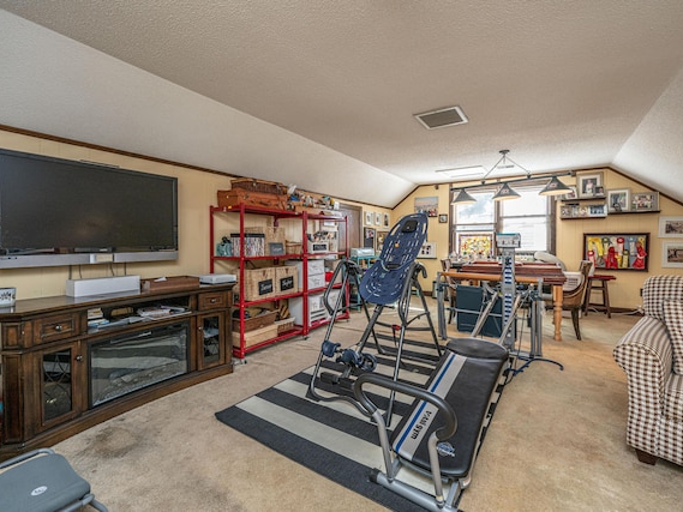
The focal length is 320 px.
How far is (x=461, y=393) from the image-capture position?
2171 mm

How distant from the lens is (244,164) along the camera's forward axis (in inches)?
161

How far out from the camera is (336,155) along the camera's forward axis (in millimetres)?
4846

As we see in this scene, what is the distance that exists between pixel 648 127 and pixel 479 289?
261cm

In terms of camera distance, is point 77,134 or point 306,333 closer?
point 77,134

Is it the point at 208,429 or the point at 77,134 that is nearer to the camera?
the point at 208,429

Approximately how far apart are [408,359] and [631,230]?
5.06m

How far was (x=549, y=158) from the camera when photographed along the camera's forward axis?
5.04 meters

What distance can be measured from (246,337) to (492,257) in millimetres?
4677

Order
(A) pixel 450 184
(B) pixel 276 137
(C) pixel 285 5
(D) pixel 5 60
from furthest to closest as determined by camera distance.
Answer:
1. (A) pixel 450 184
2. (B) pixel 276 137
3. (D) pixel 5 60
4. (C) pixel 285 5

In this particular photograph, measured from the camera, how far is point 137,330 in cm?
260

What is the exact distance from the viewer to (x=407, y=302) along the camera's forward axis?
274 cm

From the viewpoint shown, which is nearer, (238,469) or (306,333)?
(238,469)

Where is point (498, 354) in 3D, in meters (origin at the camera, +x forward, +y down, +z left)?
(2.55, 0.80, -1.28)

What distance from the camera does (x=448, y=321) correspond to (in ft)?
16.8

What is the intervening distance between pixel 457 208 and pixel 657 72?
15.5ft

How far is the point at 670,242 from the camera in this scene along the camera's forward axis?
5.12 metres

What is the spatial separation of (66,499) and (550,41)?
11.8 ft

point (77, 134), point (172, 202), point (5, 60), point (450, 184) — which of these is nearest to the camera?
point (5, 60)

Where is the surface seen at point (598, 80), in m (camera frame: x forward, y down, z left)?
(2.58, -1.45, -2.13)

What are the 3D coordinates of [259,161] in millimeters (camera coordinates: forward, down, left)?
(4164, -1219, 1038)

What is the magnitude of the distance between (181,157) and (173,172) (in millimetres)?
180

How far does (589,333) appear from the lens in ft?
14.3
